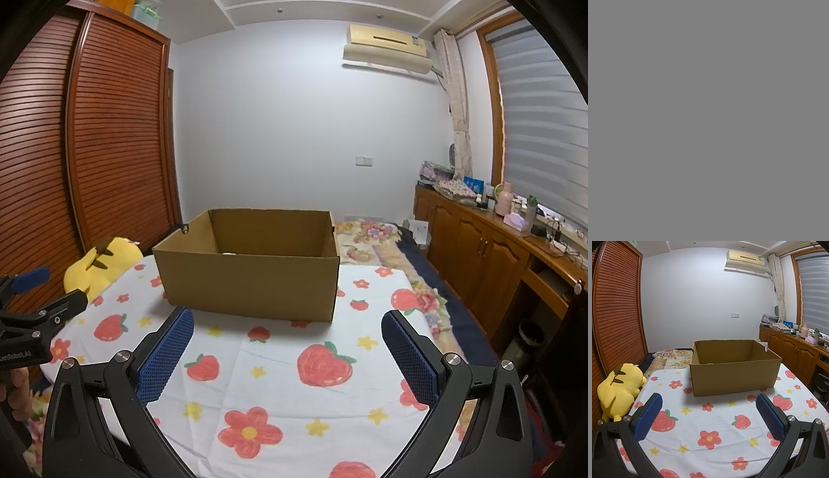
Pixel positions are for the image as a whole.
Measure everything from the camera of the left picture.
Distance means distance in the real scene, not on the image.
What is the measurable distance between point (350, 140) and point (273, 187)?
0.887 m

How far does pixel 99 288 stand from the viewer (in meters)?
0.572

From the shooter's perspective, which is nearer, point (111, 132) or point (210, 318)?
point (210, 318)

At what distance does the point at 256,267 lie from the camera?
0.319m

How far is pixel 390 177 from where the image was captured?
204.9cm

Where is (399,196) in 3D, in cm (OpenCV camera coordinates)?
(114.7, -49.6, 211.5)

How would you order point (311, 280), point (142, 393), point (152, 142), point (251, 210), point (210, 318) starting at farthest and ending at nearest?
point (152, 142), point (251, 210), point (210, 318), point (311, 280), point (142, 393)

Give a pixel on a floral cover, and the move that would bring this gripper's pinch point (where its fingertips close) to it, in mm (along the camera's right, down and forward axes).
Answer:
(379, 239), offset (561, -64, 1197)

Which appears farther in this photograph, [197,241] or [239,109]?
[239,109]

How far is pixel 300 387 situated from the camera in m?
0.244

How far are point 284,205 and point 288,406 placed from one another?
2141 millimetres

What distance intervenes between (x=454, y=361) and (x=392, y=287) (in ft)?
1.354

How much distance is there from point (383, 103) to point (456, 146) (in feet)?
2.667

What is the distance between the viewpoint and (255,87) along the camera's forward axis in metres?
1.785

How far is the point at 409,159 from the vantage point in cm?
194.1

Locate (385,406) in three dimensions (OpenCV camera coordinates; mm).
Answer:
(117, 196, 204)

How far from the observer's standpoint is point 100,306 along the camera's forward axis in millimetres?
350

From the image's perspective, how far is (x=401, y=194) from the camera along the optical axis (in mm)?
2105
